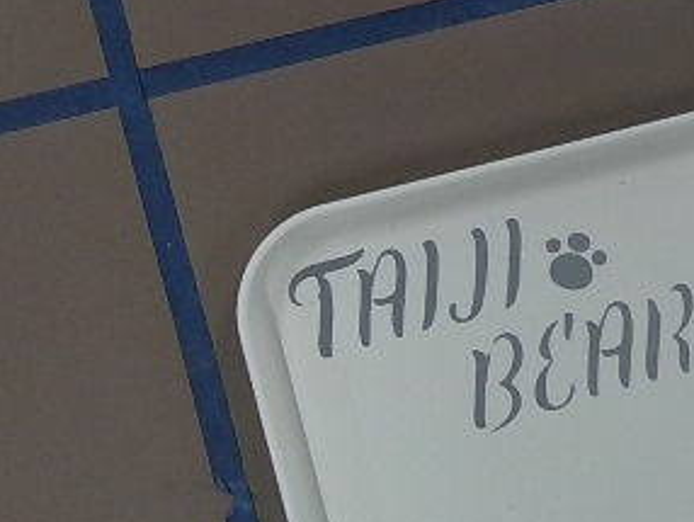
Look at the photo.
What depth would a depth sensor at the camera report for the point at column 590, row 372 (m)?
Answer: Approximately 0.369 m
Would you say the point at column 581, row 447 sits under 0.5 m away from the camera? Yes or no?
Answer: Yes
camera to the point at column 98, row 178 distance pls
In m, please.
Answer: Approximately 0.370 m
Distance from the point at column 666, row 285 to the point at column 590, row 372 (m)?
Answer: Approximately 0.039 m
From the camera, how far is the point at column 493, row 401 (m)?
Answer: Approximately 0.369 m
What's the distance from my viewpoint to the point at column 666, row 285 (m)?
Answer: Approximately 0.369 m
What's the depth of the point at column 302, row 214 in this frame (m)?
Answer: Approximately 0.362 m
